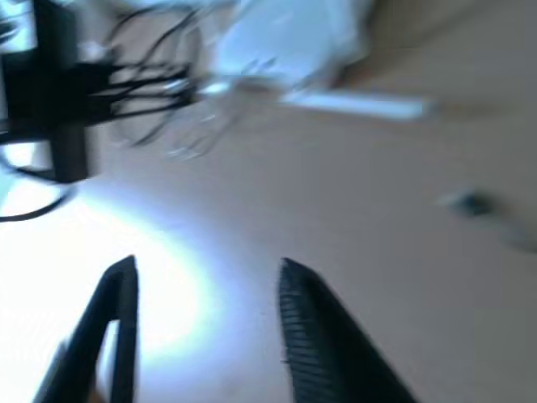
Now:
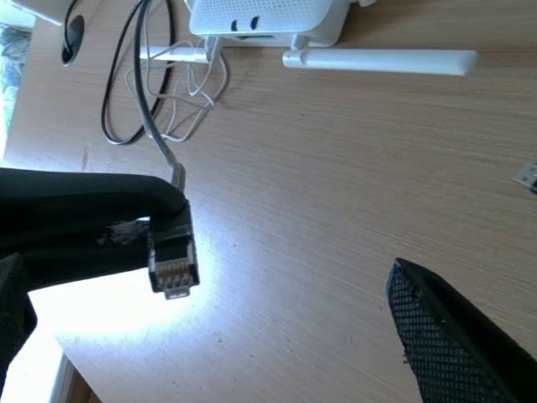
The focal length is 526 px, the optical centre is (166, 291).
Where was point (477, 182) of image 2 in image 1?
[413, 202]
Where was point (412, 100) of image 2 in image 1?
[375, 140]
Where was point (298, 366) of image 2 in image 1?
[265, 342]
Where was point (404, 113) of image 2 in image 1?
[369, 149]
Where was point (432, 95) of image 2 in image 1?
[389, 137]
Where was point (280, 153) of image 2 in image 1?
[272, 173]
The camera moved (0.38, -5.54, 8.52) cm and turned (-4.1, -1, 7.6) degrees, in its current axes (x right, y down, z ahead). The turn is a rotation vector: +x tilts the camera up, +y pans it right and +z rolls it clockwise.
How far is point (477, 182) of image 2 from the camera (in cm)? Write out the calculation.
In image 1: (413, 202)
Lens distortion: small
Without the rotation = (413, 202) rotated by (4.1, 1, -7.6) degrees = (412, 128)
Disparity in x = 412 - 477 = -65 px
Pixels from centre = 412 - 166 = 246 px
Depth = (focal length · move right - pixels from centre · move ahead) / disparity = (526 · 0.38 - 246 · 8.52) / (-65) = (199.88 - 2095.92) / (-65) = -1896.04 / (-65) = 29.2 cm
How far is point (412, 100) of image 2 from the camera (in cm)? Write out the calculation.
In image 1: (375, 140)
Lens distortion: small
Without the rotation = (375, 140) rotated by (4.1, 1, -7.6) degrees = (366, 69)
Disparity in x = 366 - 412 = -46 px
Pixels from centre = 366 - 166 = 200 px
Depth = (focal length · move right - pixels from centre · move ahead) / disparity = (526 · 0.38 - 200 · 8.52) / (-46) = (199.88 - 1704) / (-46) = -1504.12 / (-46) = 32.7 cm
